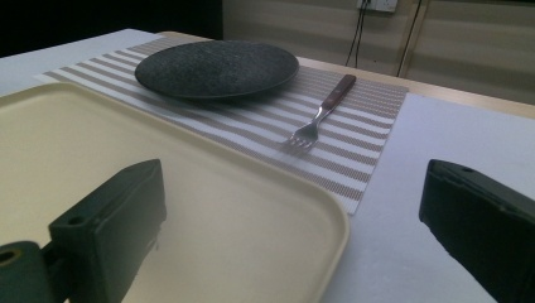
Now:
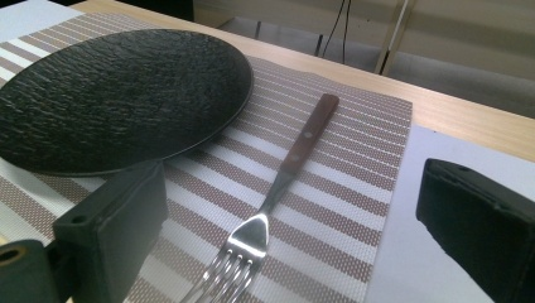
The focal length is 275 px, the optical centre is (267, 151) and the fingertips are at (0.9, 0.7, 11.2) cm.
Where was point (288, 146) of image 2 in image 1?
[323, 99]
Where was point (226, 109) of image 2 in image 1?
[282, 77]
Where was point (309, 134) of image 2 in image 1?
[338, 91]
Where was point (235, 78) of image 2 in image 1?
[284, 65]
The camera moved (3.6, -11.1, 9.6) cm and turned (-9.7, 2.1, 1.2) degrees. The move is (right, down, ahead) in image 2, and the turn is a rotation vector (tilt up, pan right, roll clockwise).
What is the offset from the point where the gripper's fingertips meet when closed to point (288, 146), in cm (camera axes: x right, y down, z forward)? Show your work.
In image 1: (323, 99)
Lens distortion: small
Without the rotation = (323, 99) rotated by (9.7, -2.1, -1.2) degrees = (313, 48)
Shift in y = 48 - 146 = -98 px
Pixels from centre = 48 - 151 = -103 px
Depth = (focal length * move down - pixels from centre * move ahead) / shift = (275 * (-11.1) - (-103) * 9.6) / (-98) = (-3052.5 - (-988.8)) / (-98) = -2063.7 / (-98) = 21.1 cm
Right of the camera = (x - centre x) * depth / focal length = (288 - 267) * 21.1 / 275 = 1.6 cm
Down from the camera = (y - centre y) * depth / focal length = (146 - 151) * 21.1 / 275 = -0.4 cm
From the fingertips = (right, down, depth) - fingertips = (1.6, -0.4, 21.1) - (0.9, 0.7, 11.2) = (0.7, -1.1, 9.9) cm
Would the fingertips close on that exact spot? no
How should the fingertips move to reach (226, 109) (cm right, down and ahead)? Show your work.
In image 1: (282, 77)
Lens distortion: small
Without the rotation = (282, 77) rotated by (9.7, -2.1, -1.2) degrees = (270, 24)
Shift in y = 24 - 109 = -85 px
Pixels from centre = 24 - 151 = -127 px
Depth = (focal length * move down - pixels from centre * move ahead) / shift = (275 * (-11.1) - (-127) * 9.6) / (-85) = (-3052.5 - (-1219.2)) / (-85) = -1833.3 / (-85) = 21.6 cm
Right of the camera = (x - centre x) * depth / focal length = (226 - 267) * 21.6 / 275 = -3.2 cm
Down from the camera = (y - centre y) * depth / focal length = (109 - 151) * 21.6 / 275 = -3.3 cm
From the fingertips = (right, down, depth) - fingertips = (-3.2, -3.3, 21.6) - (0.9, 0.7, 11.2) = (-4.1, -4.0, 10.4) cm
Would the fingertips close on that exact spot? no
